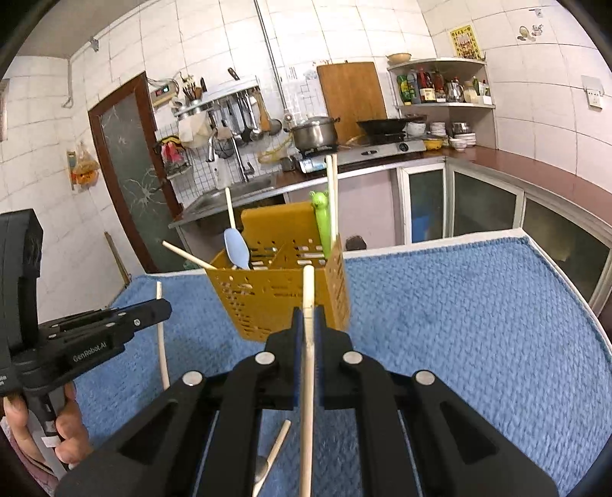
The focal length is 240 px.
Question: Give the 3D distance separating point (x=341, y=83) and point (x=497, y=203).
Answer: about 124.5 cm

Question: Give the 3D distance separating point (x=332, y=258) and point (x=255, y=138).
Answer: about 137.0 cm

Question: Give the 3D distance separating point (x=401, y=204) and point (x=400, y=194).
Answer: about 6.2 cm

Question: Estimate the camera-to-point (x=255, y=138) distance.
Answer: about 135.1 cm

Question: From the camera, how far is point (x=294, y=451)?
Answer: about 17.3 cm

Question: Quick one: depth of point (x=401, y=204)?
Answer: about 119.3 cm

